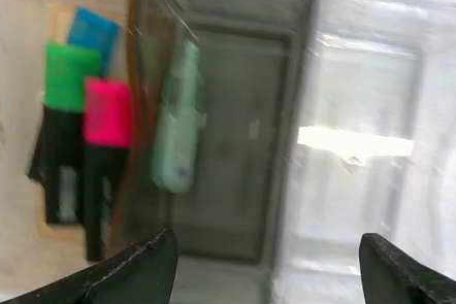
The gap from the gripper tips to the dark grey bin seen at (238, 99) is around 126 mm.
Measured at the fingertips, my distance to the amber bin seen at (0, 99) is 206 mm.
